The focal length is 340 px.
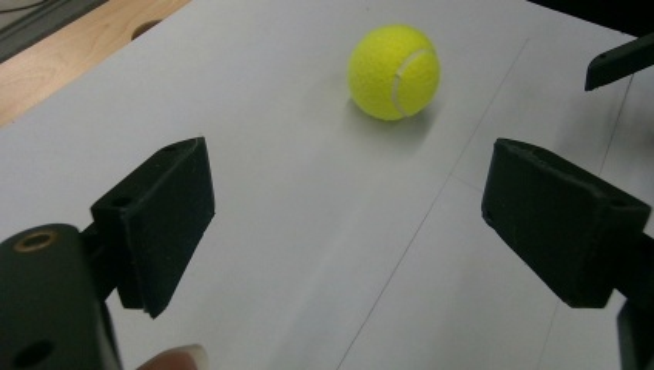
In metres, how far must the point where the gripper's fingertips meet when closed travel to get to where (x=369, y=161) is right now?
0.143

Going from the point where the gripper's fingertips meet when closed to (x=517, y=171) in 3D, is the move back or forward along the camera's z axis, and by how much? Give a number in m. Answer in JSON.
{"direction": "back", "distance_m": 0.022}

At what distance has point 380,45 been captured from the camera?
0.218 metres

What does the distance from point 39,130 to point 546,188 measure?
0.327 metres

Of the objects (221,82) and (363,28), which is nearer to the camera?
(221,82)

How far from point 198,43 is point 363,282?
25.8 centimetres

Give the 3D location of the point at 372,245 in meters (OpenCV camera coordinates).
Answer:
(0.029, 0.039, 0.216)

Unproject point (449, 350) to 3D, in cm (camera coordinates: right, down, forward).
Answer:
(6.9, 9.3, 18.7)

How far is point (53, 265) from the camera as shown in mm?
58

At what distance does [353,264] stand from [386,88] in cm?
11.6

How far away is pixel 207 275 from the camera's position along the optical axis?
0.202 meters

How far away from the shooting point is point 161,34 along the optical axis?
313 mm

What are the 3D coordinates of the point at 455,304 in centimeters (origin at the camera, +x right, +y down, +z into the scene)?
(7.7, 7.1, 19.9)

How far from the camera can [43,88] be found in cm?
30.6

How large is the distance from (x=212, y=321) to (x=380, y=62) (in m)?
0.188

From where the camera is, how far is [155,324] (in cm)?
18.8

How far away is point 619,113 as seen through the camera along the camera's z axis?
0.279 meters

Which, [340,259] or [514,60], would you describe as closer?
[340,259]

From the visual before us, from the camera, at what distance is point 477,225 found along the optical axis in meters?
0.225

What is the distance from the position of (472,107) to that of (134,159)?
0.878 feet

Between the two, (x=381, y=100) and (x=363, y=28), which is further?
(x=363, y=28)

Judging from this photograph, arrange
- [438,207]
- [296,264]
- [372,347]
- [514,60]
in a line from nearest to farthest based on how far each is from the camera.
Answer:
1. [372,347]
2. [296,264]
3. [438,207]
4. [514,60]

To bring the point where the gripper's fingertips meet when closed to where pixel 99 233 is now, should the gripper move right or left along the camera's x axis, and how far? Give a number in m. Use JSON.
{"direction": "left", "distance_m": 0.051}

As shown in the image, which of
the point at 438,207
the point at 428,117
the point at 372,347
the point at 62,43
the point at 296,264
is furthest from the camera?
the point at 62,43

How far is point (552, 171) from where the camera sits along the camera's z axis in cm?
7.5

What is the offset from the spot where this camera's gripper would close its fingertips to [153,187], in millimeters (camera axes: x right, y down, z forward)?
(-42, 5, -36)

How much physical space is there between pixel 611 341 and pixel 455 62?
23.6 cm
